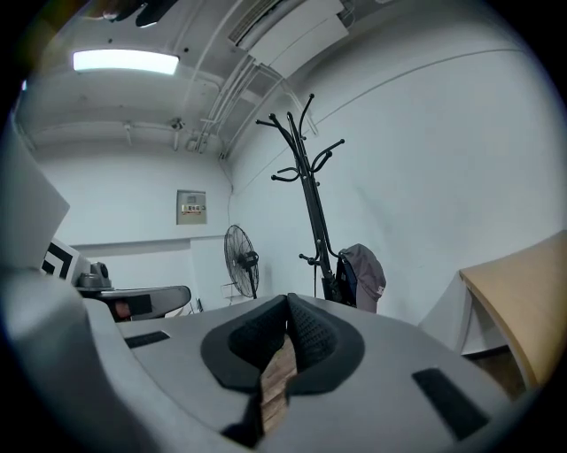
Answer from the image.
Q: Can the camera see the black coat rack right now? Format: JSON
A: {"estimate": true}
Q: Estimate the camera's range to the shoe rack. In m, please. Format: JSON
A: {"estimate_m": null}
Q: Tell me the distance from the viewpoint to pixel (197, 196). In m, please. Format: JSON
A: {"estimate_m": 1.99}
